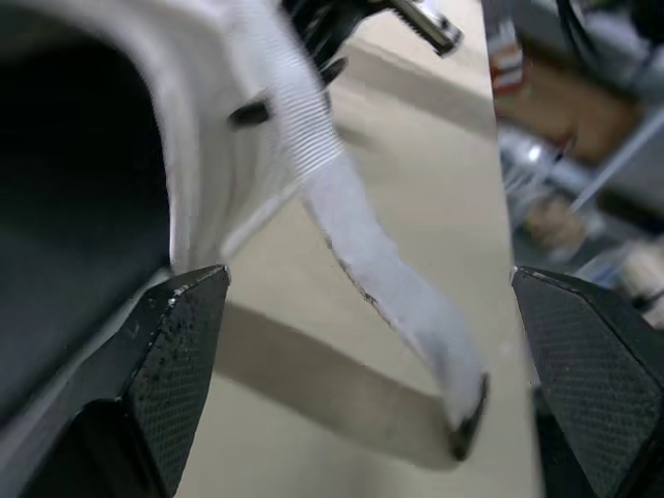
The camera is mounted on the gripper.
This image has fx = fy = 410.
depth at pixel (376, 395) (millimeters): 135
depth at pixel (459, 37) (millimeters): 192
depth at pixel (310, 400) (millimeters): 126
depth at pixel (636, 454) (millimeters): 60
